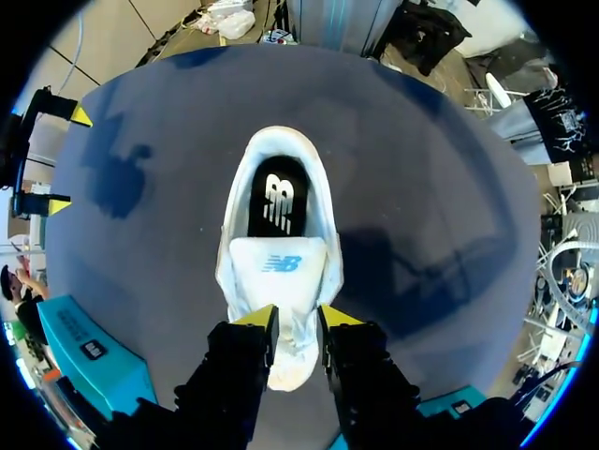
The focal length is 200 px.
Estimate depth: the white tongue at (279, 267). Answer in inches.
5.3 in

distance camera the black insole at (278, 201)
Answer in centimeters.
20.1 cm

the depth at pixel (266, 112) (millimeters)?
246 mm

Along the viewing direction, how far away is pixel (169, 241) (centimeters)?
24.0 cm

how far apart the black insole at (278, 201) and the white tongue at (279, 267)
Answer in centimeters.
8.7 cm

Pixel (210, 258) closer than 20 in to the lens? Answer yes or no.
yes

